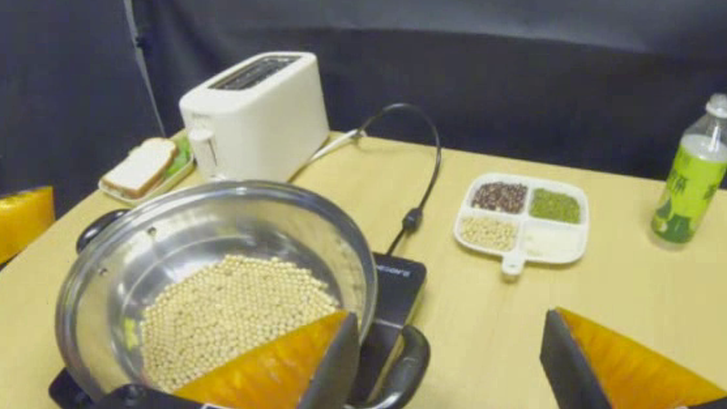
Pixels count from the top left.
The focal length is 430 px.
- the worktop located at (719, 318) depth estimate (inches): 12.3
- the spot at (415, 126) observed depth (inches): 27.3
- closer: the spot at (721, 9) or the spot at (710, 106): spot at (710, 106)
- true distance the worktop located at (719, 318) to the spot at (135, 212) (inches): 23.6
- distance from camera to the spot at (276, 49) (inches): 28.0
